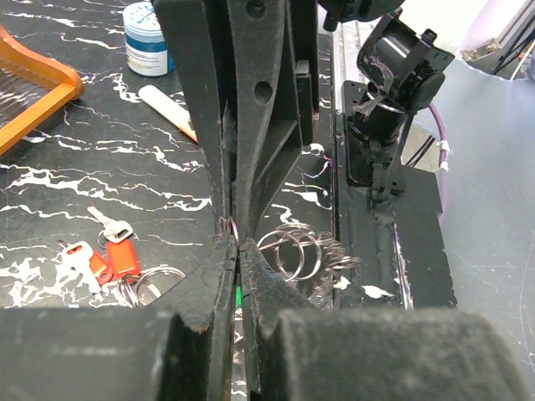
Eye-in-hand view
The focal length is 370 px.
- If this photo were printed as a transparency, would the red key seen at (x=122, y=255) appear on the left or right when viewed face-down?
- right
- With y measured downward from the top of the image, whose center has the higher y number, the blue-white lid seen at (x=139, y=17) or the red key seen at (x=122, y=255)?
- the red key
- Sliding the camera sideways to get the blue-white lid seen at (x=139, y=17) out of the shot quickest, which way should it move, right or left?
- right
